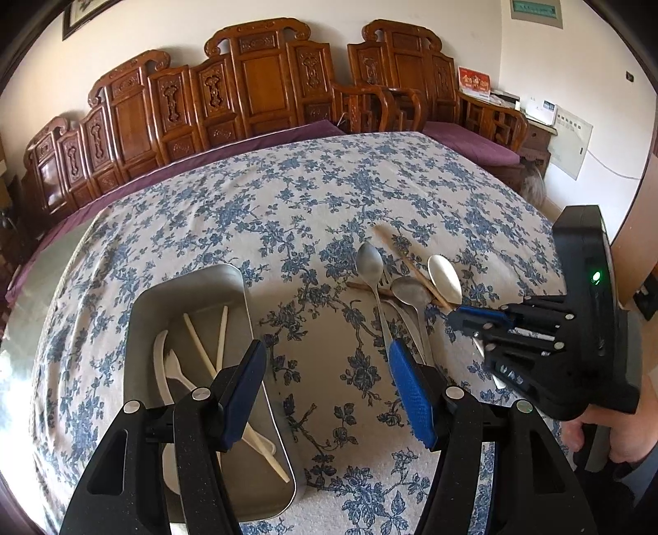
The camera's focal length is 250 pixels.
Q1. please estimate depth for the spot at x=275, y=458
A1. Approx. 15.4 centimeters

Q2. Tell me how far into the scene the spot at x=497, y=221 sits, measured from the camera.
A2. Approx. 33.8 centimeters

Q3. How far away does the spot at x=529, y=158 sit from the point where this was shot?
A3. Approx. 104.6 centimeters

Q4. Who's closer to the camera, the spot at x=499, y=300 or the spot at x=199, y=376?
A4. The spot at x=199, y=376

